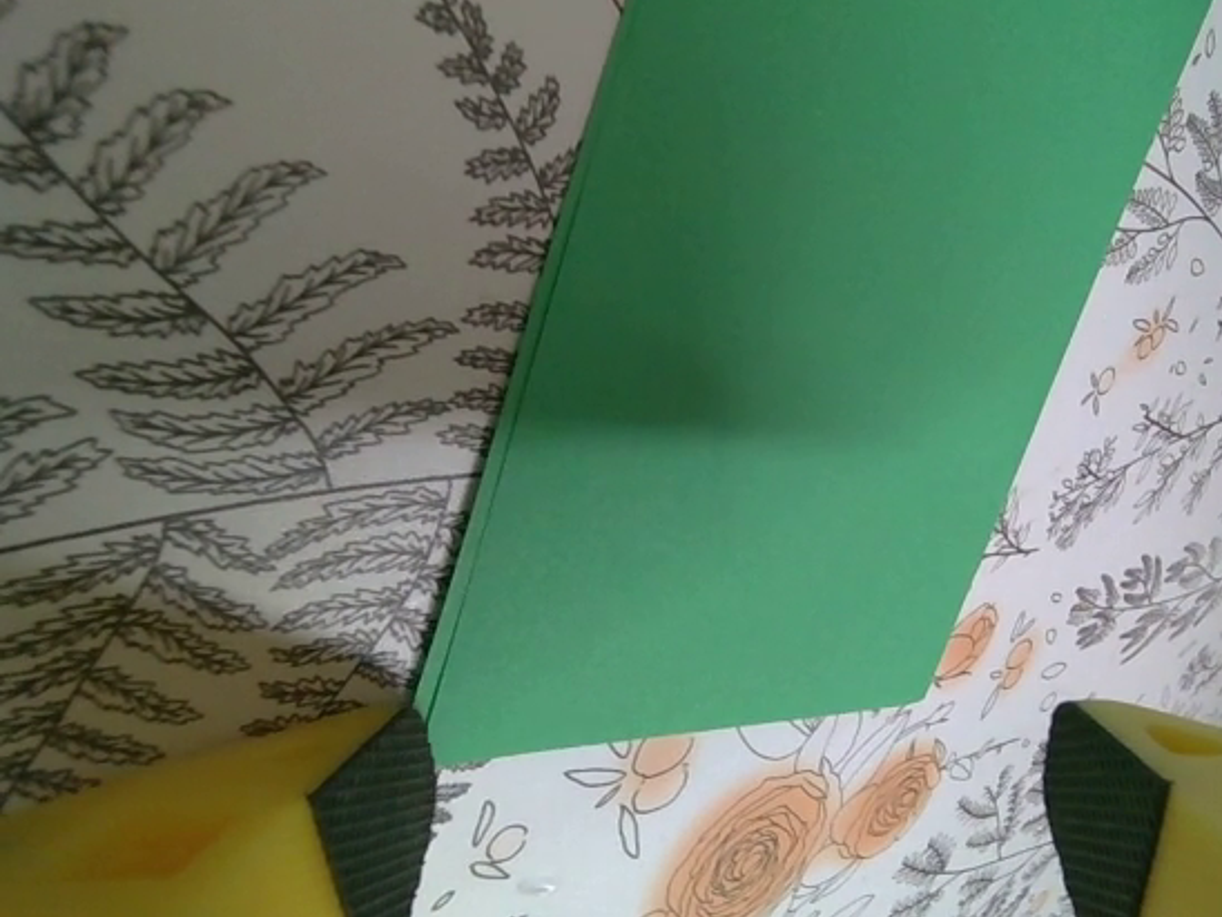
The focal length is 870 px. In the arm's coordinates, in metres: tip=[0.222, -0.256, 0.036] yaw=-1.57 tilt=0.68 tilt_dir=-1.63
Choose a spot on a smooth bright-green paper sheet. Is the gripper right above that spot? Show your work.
Smooth bright-green paper sheet: at (879, 103)
Going straight down, the gripper lands at: (623, 631)
Gap right in the image ≈ 0.040 m
Gap up in the image ≈ 0.060 m
Image right, in the arm's axes = (cos(yaw), sin(yaw)) = (cos(-1.57), sin(-1.57)) = (0.001, -1.000)
Image up, in the arm's axes = (-sin(yaw), cos(yaw)) = (1.000, 0.001)
Move = gap right * image right + gap up * image up = 0.040 * (0.001, -1.000) + 0.060 * (1.000, 0.001) = (0.060, -0.040) m
New position = tip + move = (0.222, -0.256) + (0.060, -0.040) = (0.282, -0.296) m
Distance to move = sqrt(0.060^2 + (-0.040)^2) = 0.072 m
Lined up (within 0.02 m)? 0.072 >= 0.02, so no
